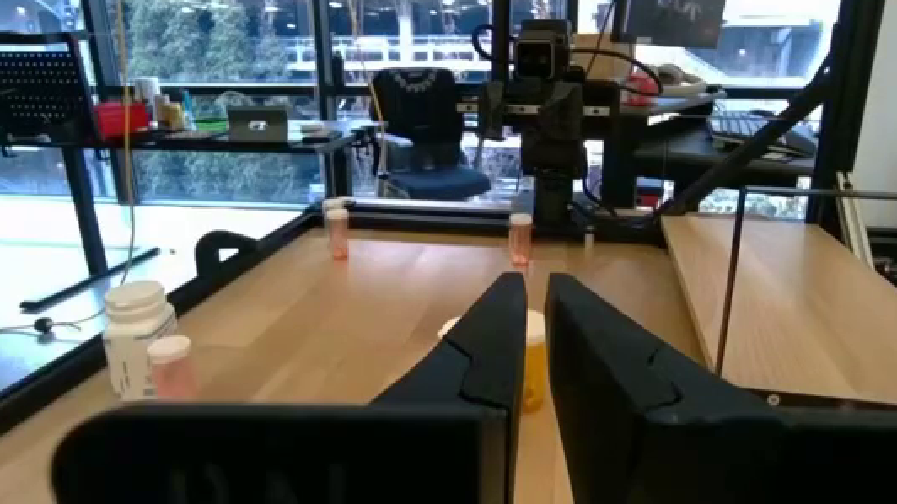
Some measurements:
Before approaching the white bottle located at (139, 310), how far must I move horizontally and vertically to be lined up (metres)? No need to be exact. left by 0.27, then down by 0.16
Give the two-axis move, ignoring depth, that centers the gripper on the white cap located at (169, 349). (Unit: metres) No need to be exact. left by 0.23, then down by 0.17
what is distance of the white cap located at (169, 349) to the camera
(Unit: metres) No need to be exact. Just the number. 0.37
